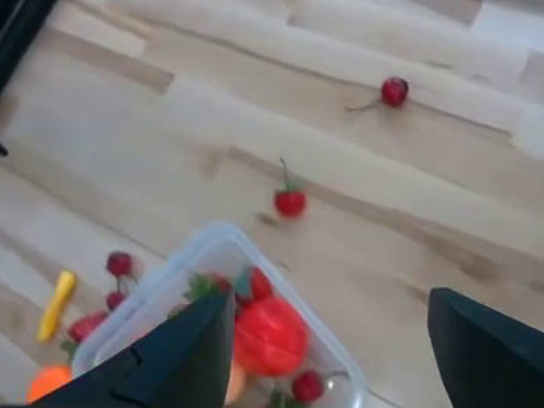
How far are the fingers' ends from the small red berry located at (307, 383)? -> I estimate 9.9 inches.
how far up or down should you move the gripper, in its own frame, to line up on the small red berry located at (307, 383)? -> The gripper should go 6.7 inches down.
